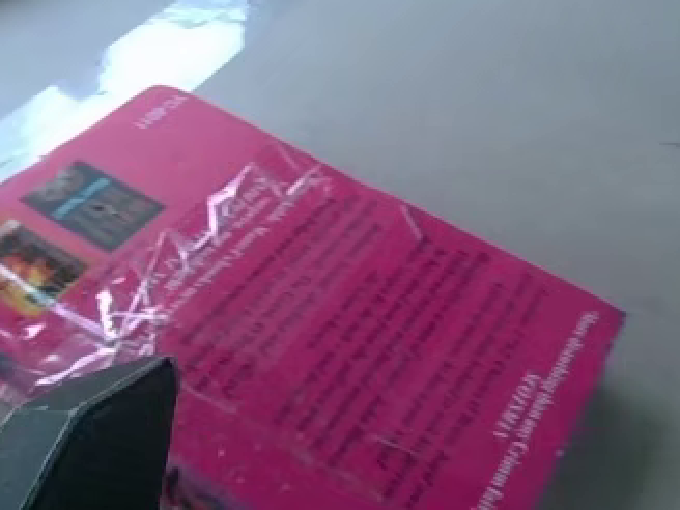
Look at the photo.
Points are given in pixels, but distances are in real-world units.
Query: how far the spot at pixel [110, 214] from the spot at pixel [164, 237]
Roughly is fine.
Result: They're about 2 centimeters apart.
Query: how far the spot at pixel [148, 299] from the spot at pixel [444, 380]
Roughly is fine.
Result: They're about 8 centimeters apart.
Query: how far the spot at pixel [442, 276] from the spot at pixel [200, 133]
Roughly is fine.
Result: They're about 10 centimeters apart.
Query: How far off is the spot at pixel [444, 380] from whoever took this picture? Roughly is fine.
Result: That's 21 centimeters.
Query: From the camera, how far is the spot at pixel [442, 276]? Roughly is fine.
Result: Close to 24 centimeters.
